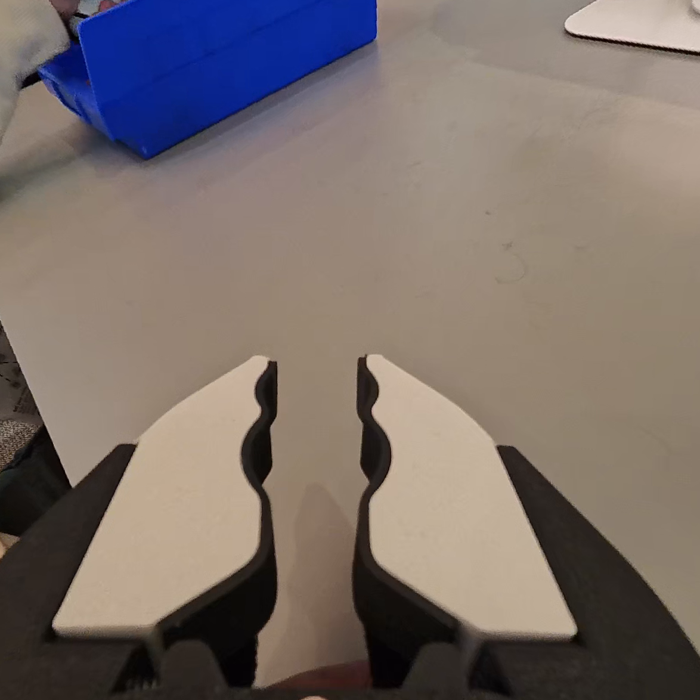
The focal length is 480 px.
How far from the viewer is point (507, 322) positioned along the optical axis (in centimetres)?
23.5

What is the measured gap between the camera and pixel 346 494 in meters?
0.186

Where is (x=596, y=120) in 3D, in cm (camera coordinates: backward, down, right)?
(-34.1, -14.6, 15.9)

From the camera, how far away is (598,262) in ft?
0.830

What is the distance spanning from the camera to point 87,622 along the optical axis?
57mm

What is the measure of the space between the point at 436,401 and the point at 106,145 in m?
0.481

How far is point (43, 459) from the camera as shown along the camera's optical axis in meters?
0.382

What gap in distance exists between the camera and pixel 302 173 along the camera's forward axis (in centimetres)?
36.3

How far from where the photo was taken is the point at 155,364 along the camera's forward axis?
254 mm

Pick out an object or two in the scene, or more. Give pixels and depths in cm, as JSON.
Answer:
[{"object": "grey table", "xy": [491, 228], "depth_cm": 28.5}, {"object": "blue box", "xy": [242, 11], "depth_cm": 40.8}]

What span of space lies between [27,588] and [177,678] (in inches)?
1.06

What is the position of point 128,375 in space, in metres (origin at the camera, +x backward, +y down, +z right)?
(-0.251, 0.015, -0.120)

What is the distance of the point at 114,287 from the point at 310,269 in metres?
0.131

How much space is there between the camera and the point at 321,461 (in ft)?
0.650
